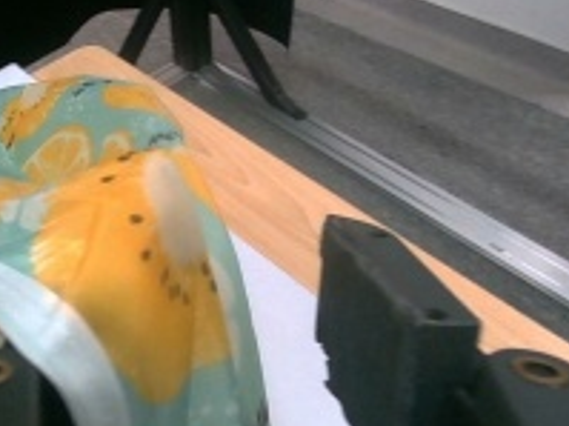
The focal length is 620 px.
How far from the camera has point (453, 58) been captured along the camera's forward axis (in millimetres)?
1747

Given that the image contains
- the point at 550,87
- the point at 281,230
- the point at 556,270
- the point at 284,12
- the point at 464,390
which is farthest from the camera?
the point at 550,87

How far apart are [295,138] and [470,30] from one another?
58.4cm

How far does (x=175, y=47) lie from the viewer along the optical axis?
1.682 metres

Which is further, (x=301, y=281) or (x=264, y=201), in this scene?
(x=264, y=201)

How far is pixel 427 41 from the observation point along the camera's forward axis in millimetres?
1795

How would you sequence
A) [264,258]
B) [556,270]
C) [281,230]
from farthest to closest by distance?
1. [556,270]
2. [281,230]
3. [264,258]

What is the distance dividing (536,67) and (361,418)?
1.778 metres

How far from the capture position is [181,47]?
5.468 feet

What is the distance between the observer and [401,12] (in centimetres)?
185.4

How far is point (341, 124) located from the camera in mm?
1575

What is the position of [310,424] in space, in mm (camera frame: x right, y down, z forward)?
(14, 129, 383)

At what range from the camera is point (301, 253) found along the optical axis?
49.9 cm

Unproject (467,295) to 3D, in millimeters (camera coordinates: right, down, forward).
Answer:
(128, 60, 478)

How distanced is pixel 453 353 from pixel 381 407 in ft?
0.040

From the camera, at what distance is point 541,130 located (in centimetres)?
157.1

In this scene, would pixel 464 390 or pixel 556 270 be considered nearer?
pixel 464 390

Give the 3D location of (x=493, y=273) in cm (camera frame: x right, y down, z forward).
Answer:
(39.5, 11.8, 129.7)

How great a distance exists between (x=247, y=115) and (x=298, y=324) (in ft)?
4.006

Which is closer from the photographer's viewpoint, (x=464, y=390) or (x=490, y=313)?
(x=464, y=390)

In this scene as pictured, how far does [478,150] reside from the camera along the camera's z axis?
152.3 centimetres

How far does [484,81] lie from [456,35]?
18.2cm

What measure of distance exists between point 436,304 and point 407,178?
1.398 m
